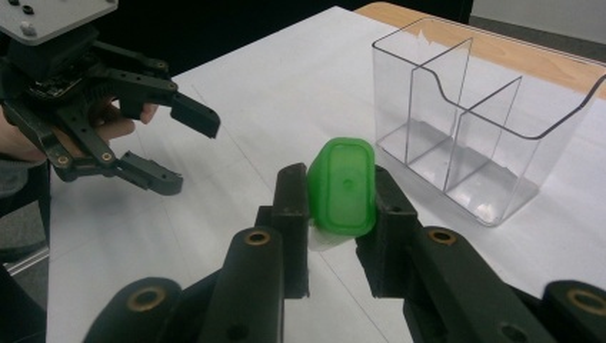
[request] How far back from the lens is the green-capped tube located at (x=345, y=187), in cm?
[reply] ~8.6 centimeters
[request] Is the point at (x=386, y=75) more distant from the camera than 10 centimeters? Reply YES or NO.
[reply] YES
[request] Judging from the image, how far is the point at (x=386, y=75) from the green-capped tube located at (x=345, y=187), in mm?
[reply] ~173 millimeters
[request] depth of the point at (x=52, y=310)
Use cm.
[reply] ~24.0 centimeters
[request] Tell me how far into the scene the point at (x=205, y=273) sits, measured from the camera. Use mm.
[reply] ~239 millimeters
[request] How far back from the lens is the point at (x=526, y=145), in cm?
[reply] ~16.5 centimeters
